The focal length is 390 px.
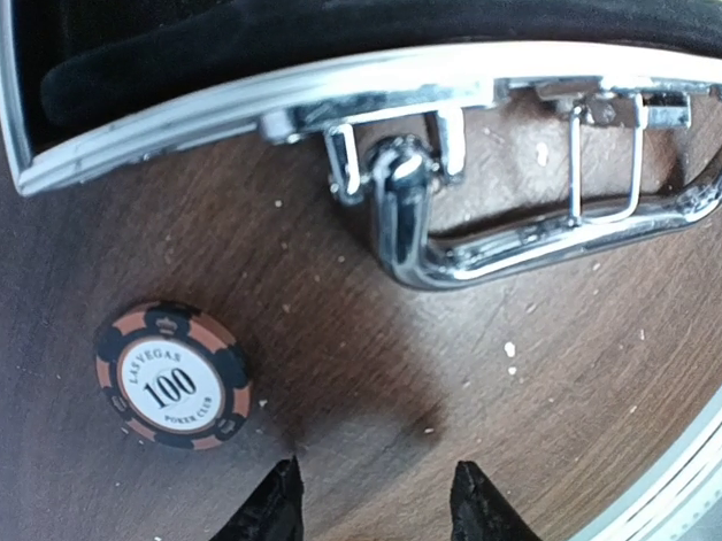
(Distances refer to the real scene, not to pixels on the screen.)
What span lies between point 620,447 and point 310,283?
5.36 inches

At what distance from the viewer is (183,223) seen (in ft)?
0.25

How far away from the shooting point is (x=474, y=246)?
0.08m

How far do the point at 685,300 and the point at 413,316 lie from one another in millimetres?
99

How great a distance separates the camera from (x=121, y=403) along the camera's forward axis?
8.3 cm

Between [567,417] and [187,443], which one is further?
[567,417]

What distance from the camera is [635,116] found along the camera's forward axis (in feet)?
0.16

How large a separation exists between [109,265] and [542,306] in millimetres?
107

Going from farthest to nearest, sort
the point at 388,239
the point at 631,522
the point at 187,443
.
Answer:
the point at 631,522
the point at 187,443
the point at 388,239

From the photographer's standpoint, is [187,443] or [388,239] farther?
[187,443]

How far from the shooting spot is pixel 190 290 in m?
0.08

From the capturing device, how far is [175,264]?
79mm

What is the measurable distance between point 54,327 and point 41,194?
35mm

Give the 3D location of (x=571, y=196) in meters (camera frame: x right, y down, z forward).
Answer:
(0.043, -0.015, 0.071)

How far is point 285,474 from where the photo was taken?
0.267 ft

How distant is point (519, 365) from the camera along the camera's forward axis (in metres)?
0.10

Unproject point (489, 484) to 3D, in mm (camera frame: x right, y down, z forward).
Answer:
(29, 48, 75)

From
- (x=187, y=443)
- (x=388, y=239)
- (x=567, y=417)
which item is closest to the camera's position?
(x=388, y=239)

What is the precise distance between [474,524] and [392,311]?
0.05 m

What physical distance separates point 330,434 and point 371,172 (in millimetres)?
74

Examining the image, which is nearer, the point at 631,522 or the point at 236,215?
the point at 236,215

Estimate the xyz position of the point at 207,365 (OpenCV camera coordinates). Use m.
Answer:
(-0.035, 0.021, 0.080)

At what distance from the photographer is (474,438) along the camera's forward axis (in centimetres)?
10.4
